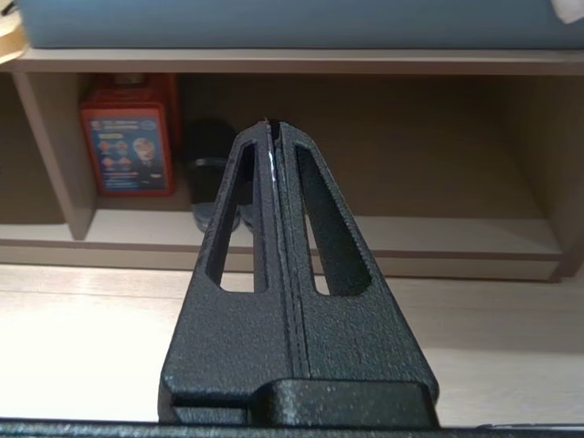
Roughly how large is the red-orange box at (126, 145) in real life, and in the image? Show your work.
Physical span: about 19.9 cm
Opposite edges: (122, 86), (131, 196)
Apparent span = sqrt((131 - 122)^2 + (196 - 86)^2) = 110 px
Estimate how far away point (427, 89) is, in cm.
113.6
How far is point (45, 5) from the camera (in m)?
0.598
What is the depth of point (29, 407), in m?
0.732
